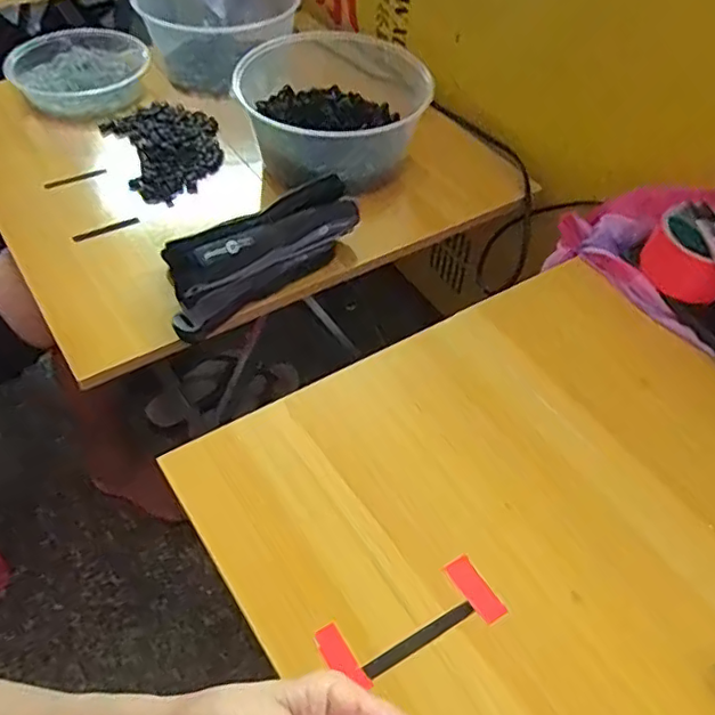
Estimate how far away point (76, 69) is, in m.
0.879
